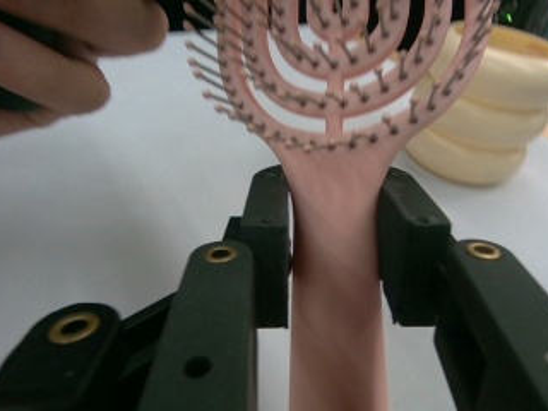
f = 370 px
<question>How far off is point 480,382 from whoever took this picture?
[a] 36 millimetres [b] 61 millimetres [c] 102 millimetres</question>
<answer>[b]</answer>
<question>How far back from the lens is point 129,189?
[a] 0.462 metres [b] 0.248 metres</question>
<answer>[b]</answer>
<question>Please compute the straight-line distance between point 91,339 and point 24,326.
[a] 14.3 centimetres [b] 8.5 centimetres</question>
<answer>[a]</answer>
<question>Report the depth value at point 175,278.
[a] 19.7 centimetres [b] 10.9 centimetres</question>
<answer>[a]</answer>
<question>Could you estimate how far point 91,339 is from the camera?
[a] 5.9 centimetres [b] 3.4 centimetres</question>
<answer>[a]</answer>
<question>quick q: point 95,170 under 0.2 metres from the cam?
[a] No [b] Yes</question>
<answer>[a]</answer>
